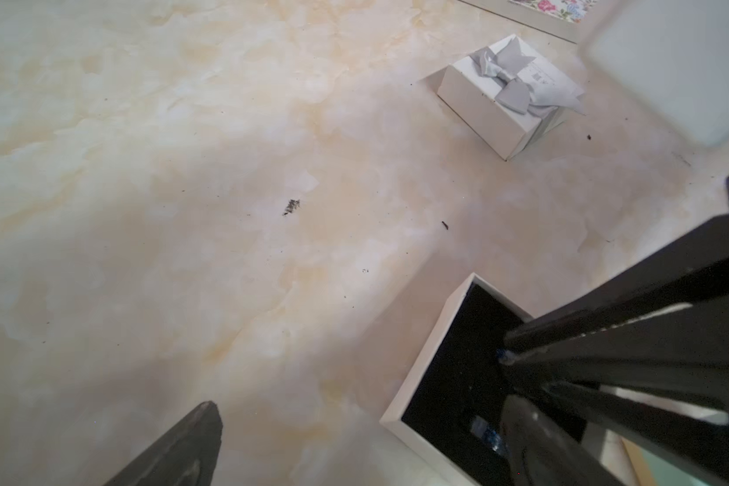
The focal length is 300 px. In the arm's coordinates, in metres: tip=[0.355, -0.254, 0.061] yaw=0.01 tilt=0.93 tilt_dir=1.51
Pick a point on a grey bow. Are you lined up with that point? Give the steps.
Grey bow: pixel (503, 92)
Going straight down, the gripper lands at: (348, 414)
Error right in the image ≈ 0.103 m
Error up in the image ≈ 0.187 m
Image right, in the arm's axes = (cos(yaw), sin(yaw)) = (cos(0.01), sin(0.01)) = (1.000, 0.010)
Image up, in the arm's axes = (-sin(yaw), cos(yaw)) = (-0.010, 1.000)
Move = error right × image right + error up × image up = 0.103 × (1.000, 0.010) + 0.187 × (-0.010, 1.000) = (0.101, 0.188) m
New position = tip + move = (0.355, -0.254) + (0.101, 0.188) = (0.456, -0.066) m
Distance to move = √(0.101² + 0.188²) = 0.213 m
Lined up (within 0.02 m)? 0.213 ≥ 0.02, so no
